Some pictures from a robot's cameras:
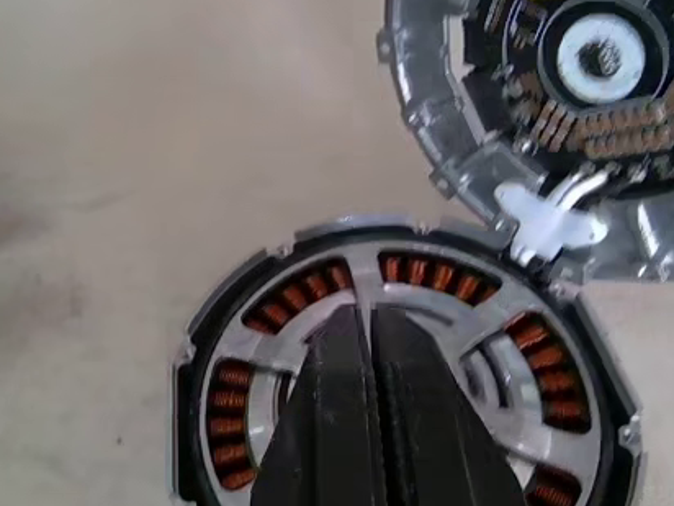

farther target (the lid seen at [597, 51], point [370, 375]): The lid seen at [597, 51].
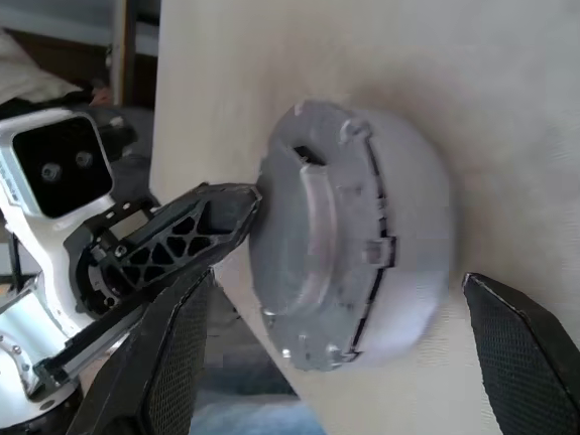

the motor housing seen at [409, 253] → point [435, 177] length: 21 mm.
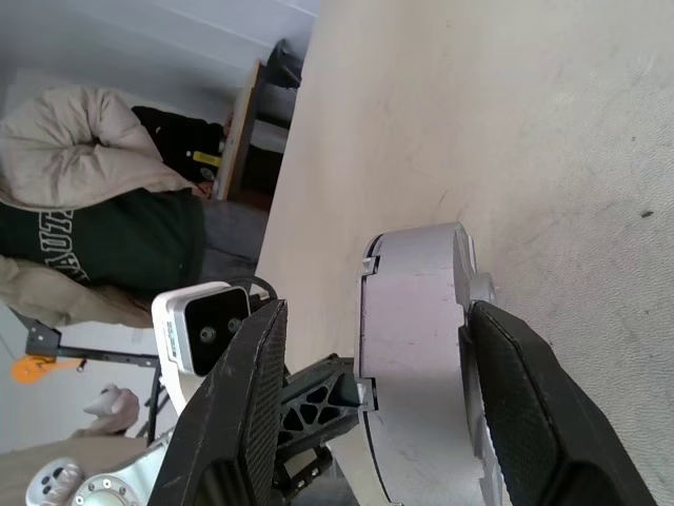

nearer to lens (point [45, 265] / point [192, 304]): Point [192, 304].
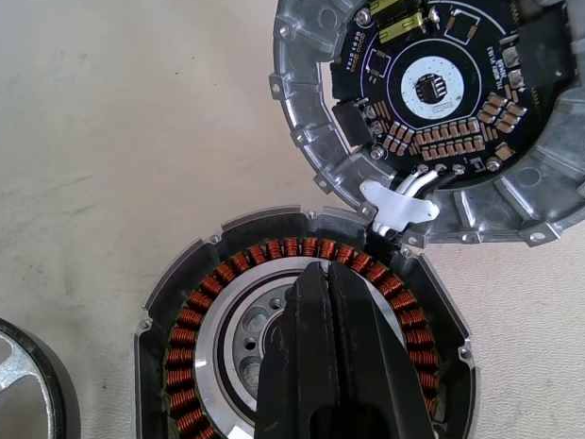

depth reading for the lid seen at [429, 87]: 92 mm.
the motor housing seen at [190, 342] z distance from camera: 107 mm.
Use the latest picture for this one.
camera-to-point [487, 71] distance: 83 mm.
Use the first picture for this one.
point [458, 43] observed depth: 135 mm.
